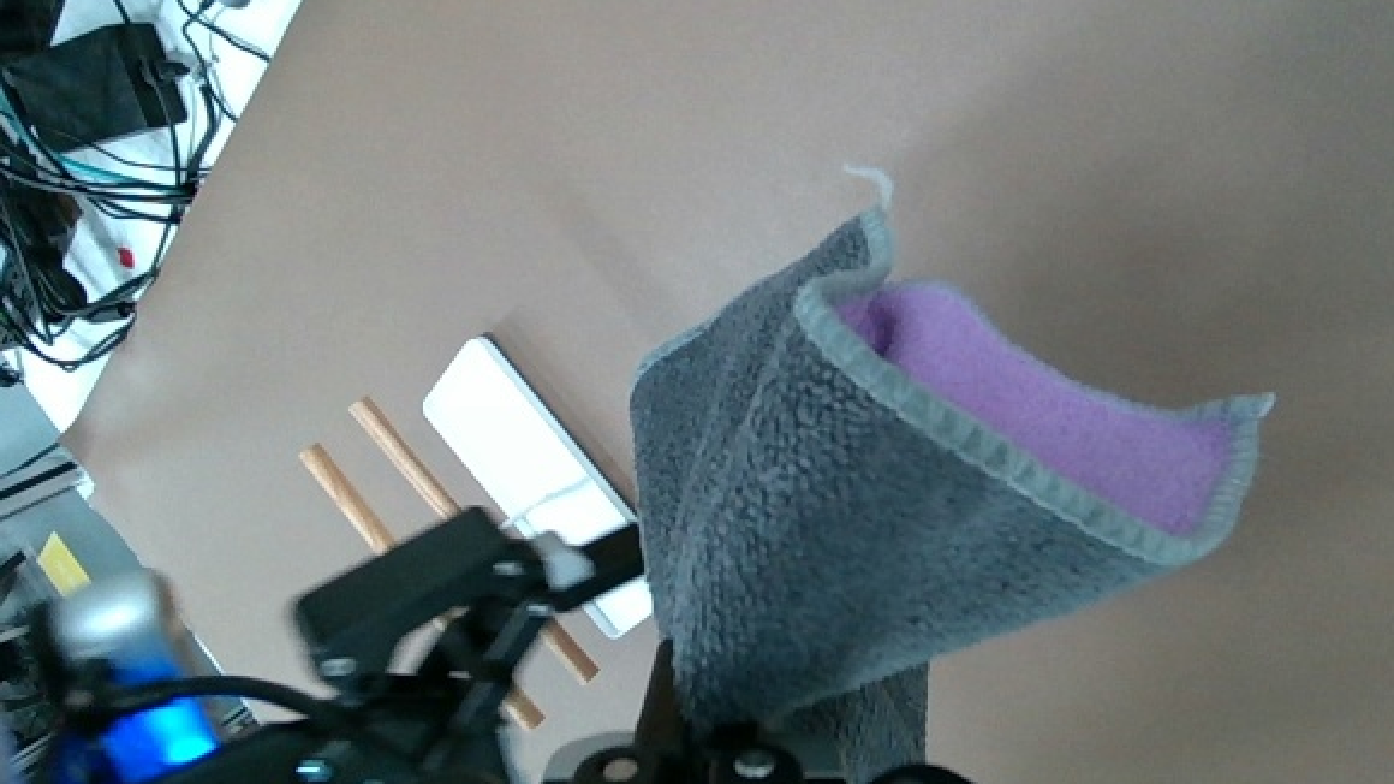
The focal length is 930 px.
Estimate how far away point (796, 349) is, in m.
0.116
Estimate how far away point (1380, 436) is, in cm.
42.0
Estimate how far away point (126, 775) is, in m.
0.279
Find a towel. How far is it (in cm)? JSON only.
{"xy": [878, 489], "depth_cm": 11.3}
